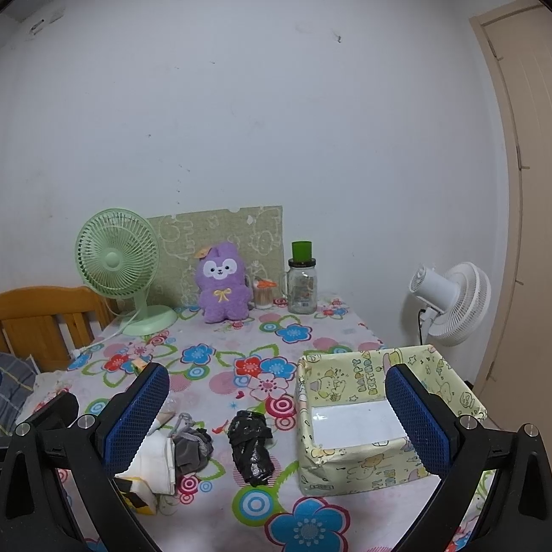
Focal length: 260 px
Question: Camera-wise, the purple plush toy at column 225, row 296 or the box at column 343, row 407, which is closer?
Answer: box

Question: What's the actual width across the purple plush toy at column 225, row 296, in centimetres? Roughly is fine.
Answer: 12

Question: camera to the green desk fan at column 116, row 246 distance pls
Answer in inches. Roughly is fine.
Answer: 20

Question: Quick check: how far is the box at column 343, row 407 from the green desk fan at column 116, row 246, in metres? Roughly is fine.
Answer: 0.54

